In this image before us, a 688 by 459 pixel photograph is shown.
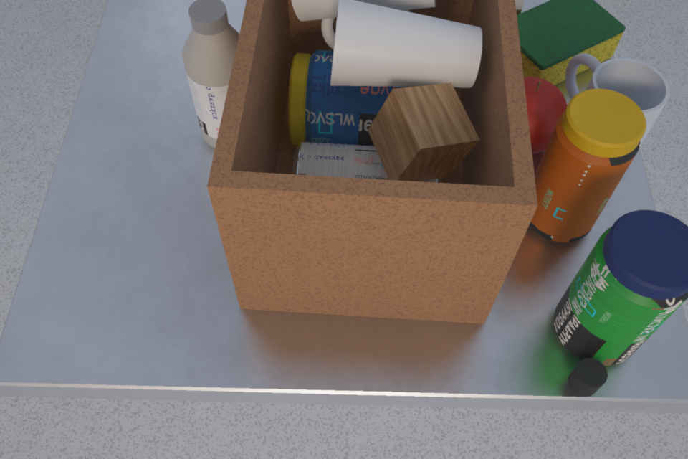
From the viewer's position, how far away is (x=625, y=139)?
48.0cm

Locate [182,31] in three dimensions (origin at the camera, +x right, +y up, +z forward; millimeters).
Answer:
(-175, 215, 728)

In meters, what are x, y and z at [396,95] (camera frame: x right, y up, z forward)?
(0.039, 0.099, 0.494)

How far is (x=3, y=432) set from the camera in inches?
47.19

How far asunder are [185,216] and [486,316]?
27.4 centimetres

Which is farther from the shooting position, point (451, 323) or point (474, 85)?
point (474, 85)

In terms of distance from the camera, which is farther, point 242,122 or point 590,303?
point 590,303

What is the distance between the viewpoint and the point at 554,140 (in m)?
0.52

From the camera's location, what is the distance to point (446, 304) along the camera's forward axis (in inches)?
20.54

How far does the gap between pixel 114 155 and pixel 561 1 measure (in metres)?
0.48

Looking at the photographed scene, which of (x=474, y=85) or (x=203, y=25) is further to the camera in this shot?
(x=474, y=85)

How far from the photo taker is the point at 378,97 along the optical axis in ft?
1.86

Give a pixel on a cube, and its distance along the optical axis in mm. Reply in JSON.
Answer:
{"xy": [422, 133], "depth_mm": 485}

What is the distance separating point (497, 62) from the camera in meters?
0.49

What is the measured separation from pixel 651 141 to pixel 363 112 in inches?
48.62

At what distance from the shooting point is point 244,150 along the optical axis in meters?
0.45

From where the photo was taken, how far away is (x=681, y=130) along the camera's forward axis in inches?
62.87

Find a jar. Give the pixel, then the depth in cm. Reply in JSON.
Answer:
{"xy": [625, 287], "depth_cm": 43.9}

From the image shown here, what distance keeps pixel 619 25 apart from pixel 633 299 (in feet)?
1.19
